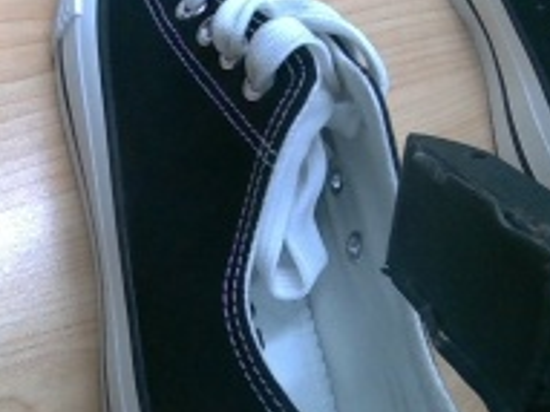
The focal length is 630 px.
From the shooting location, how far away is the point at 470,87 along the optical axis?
33.1 cm

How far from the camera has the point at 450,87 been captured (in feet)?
1.057

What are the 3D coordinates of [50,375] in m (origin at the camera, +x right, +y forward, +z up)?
(-0.061, 0.164, -0.047)

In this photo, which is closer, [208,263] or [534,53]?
[208,263]

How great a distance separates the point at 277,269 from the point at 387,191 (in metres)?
0.034

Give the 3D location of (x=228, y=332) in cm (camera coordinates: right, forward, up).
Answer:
(-1.1, 14.1, -2.8)

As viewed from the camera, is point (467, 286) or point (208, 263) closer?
point (467, 286)

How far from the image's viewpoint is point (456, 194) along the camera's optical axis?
0.095m

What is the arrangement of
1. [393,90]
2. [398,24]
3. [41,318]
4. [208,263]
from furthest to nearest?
[398,24], [393,90], [41,318], [208,263]

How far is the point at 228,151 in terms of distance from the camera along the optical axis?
6.05 inches

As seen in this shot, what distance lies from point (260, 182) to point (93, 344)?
72 mm

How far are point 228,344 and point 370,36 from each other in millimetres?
209

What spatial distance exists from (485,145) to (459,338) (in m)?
0.232

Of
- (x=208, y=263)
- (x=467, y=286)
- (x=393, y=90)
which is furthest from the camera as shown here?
(x=393, y=90)

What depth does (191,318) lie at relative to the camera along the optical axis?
14.6 cm

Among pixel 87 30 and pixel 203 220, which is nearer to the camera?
pixel 203 220

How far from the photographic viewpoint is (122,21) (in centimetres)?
18.6

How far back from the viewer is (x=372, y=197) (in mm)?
171

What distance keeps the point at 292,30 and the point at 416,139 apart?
0.185ft

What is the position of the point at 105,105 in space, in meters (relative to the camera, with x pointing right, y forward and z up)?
(-0.050, 0.180, 0.030)

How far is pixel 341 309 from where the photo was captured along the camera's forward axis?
0.601ft

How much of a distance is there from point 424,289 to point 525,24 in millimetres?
245

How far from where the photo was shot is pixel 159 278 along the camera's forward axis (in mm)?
153
